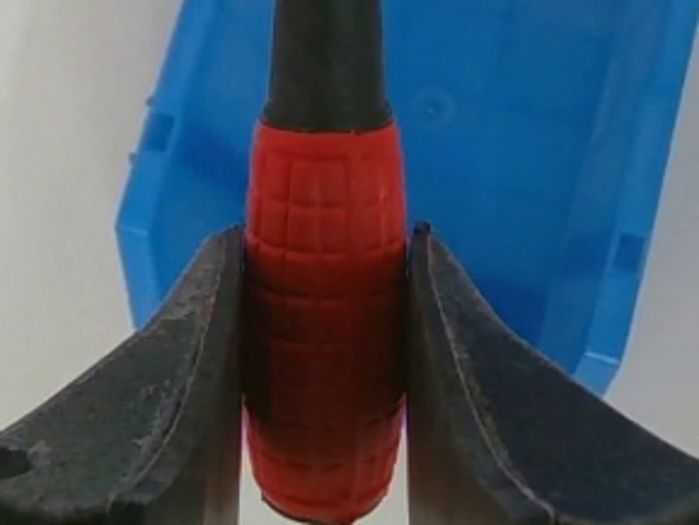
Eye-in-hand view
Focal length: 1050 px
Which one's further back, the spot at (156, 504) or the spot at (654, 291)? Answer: The spot at (654, 291)
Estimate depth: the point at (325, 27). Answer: 5.0in
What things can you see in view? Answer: I can see a red and black tool-like handle, my two dark gripper fingers, and a blue bin on a pale surface.
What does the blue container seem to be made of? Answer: Plastic
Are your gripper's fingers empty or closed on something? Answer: They are closed on something, holding it between them.
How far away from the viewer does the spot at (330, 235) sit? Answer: 5.1in
